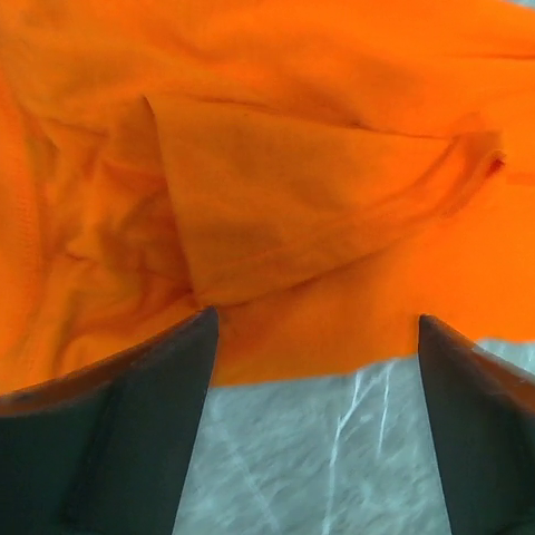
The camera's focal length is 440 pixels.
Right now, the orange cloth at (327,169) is 7.7 cm from the gripper tips.
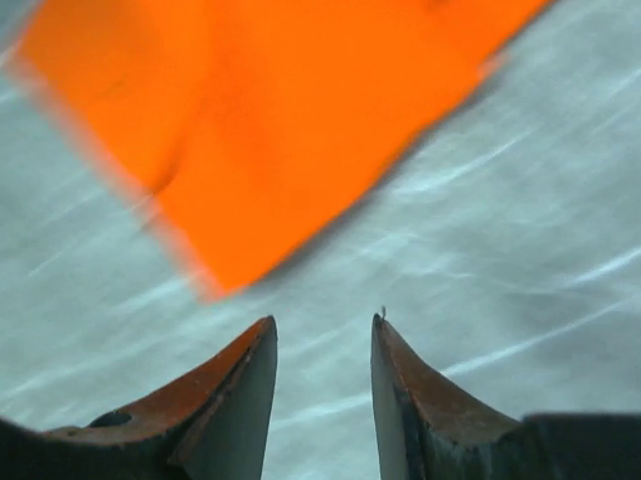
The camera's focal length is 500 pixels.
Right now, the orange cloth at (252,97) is 15.9 cm from the gripper tips.
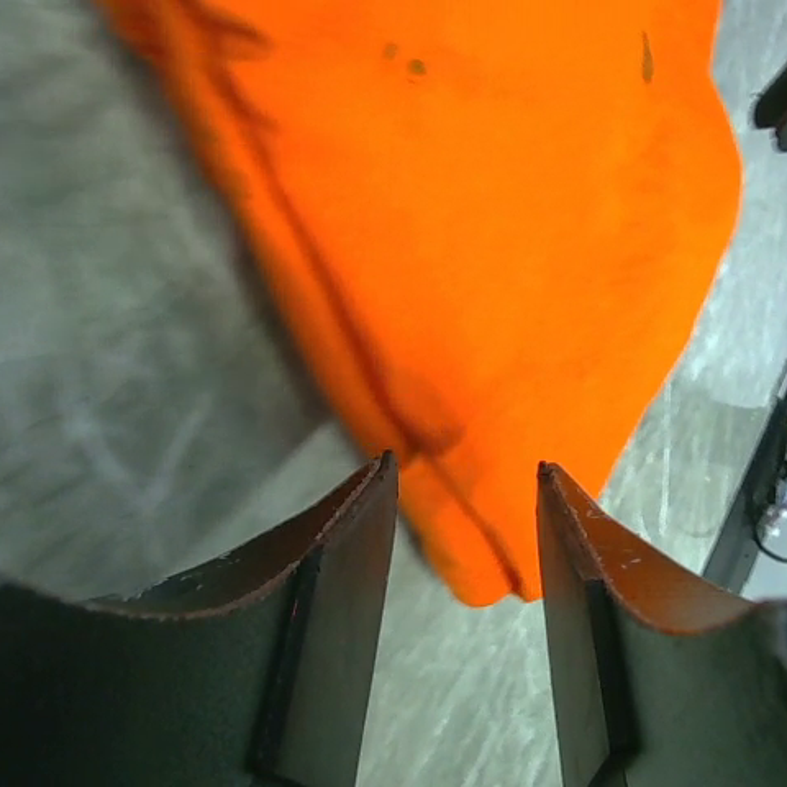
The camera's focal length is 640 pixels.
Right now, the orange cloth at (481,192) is 7.1 cm from the gripper tips.
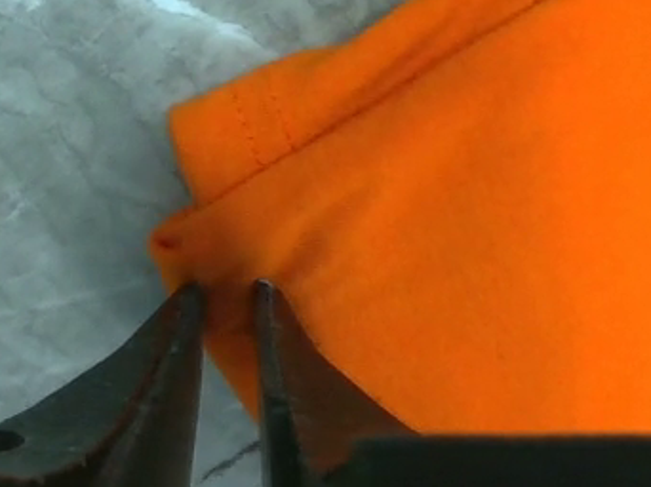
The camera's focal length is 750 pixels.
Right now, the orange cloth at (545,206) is 6.5 cm from the gripper tips.
